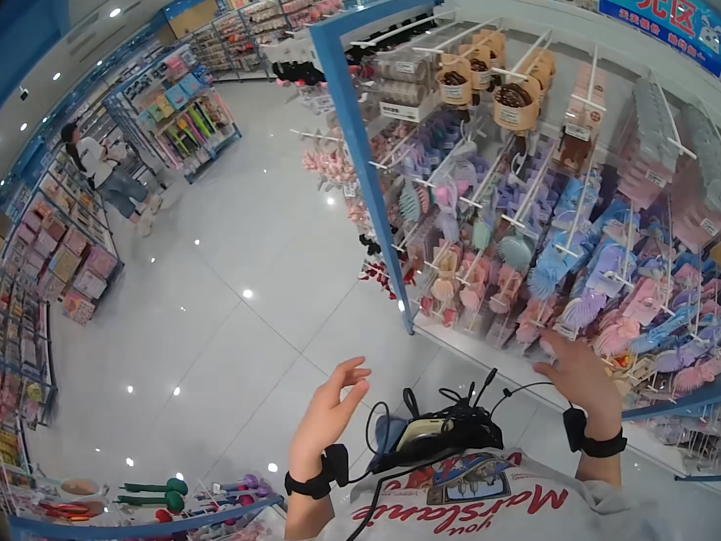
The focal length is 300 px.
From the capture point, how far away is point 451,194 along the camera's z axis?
1.944 ft

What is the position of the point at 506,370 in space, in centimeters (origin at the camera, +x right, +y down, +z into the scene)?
(63.7, 44.4, 115.2)

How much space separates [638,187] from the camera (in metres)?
0.287

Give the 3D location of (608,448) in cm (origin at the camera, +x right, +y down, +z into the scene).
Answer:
(30.8, 22.7, 22.6)

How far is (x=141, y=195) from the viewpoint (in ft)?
7.322

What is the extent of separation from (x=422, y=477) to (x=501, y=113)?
53.5 cm

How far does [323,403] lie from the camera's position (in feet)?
1.134

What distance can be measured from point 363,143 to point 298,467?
1.776 ft

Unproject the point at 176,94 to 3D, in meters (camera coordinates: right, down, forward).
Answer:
(-1.761, -1.638, 2.064)

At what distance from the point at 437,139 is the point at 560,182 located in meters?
0.319

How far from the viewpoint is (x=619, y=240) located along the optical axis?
38.8cm

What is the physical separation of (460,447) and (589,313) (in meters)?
0.404

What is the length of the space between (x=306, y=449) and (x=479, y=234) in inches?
22.59

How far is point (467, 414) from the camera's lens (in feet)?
1.513

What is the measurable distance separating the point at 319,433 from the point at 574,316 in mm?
602

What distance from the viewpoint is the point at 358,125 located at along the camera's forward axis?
0.489 m

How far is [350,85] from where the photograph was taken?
430 mm

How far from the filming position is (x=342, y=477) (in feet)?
1.192
